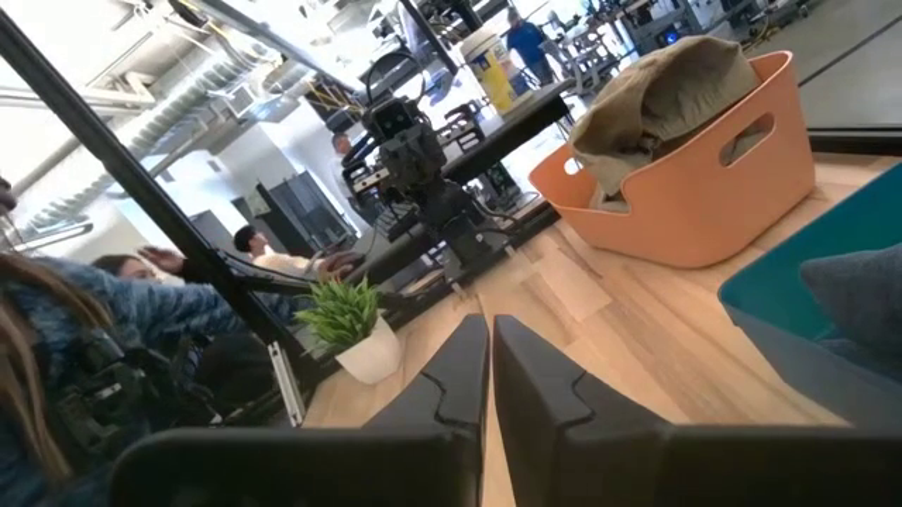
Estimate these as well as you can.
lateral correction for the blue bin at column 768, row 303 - Right.
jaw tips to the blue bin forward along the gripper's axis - 0.155 m.
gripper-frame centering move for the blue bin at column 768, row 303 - 0.186 m to the right; 0.069 m down.
